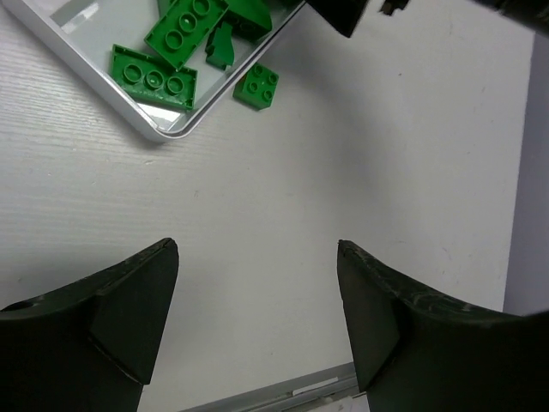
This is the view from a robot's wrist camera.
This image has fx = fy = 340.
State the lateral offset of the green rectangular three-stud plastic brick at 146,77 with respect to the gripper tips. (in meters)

Left: 0.088 m

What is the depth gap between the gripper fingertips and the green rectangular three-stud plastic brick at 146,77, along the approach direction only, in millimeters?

156 mm

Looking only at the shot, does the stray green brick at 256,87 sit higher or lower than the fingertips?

Higher

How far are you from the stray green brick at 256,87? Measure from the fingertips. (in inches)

7.7 in

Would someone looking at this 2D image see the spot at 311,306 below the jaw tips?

Yes

